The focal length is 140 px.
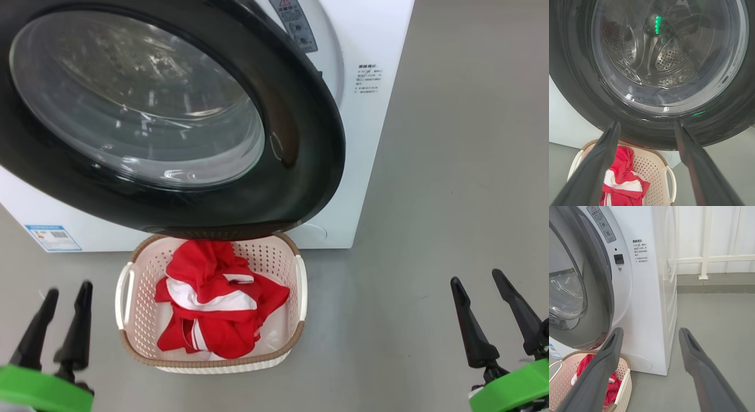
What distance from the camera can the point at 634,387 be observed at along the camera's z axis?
53.1 centimetres

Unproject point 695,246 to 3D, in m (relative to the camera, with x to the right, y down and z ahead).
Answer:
(0.344, -0.492, 1.152)

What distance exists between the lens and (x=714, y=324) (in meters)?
0.81

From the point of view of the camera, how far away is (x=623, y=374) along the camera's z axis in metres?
0.52

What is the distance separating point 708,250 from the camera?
3.754 ft

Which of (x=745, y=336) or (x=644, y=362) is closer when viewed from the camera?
(x=644, y=362)

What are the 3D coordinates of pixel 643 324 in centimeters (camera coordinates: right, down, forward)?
(-2.4, 4.6, 41.5)

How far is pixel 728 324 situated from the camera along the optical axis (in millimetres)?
797

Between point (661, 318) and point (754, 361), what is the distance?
1.560 feet

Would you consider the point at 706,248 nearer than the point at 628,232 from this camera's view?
No

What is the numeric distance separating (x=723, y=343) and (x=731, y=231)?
2.777ft

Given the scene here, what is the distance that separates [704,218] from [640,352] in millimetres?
1059

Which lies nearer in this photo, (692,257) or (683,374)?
(683,374)

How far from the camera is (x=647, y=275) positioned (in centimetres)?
33.6

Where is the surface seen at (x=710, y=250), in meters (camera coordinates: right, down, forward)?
(0.454, -0.458, 1.144)

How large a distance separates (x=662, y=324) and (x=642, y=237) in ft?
0.73

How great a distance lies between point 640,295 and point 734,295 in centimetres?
94.8

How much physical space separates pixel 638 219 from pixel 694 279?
100.7 centimetres

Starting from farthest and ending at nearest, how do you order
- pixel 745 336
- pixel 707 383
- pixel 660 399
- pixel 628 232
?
1. pixel 745 336
2. pixel 660 399
3. pixel 628 232
4. pixel 707 383

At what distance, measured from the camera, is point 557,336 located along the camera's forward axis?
46.8cm

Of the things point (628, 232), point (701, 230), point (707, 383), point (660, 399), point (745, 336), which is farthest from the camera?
point (701, 230)

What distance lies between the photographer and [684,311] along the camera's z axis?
95.9 centimetres

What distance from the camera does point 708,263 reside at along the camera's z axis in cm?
126.2
